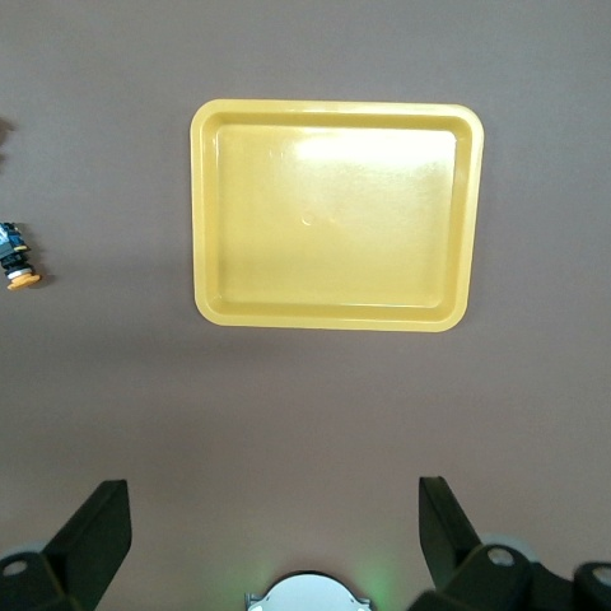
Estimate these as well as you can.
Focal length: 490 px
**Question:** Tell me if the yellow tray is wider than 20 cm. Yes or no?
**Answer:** Yes.

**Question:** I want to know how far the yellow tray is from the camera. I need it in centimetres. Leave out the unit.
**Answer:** 60.1

